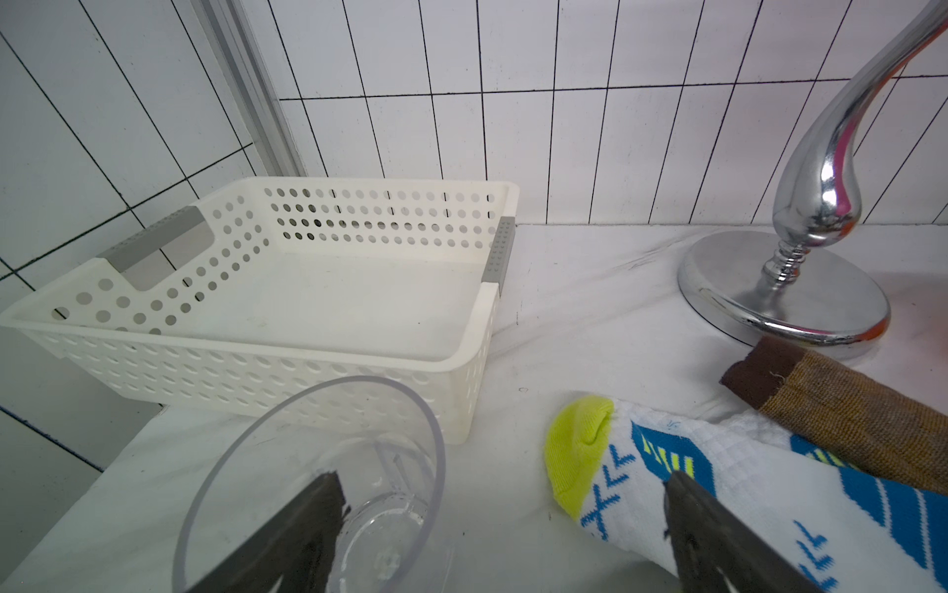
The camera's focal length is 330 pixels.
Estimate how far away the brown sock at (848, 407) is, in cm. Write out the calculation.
Actual span ~ 4.7 cm
Edge pixels: (827, 451), (865, 375)
Span in the image = sqrt((865 - 827)**2 + (451 - 375)**2) = 85 px
Distance from the camera = focal length * actual span / span in the image = 330 * 4.7 / 85 = 18.2 cm
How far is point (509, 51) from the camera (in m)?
0.35
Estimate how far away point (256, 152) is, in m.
0.40
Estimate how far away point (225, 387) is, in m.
0.20
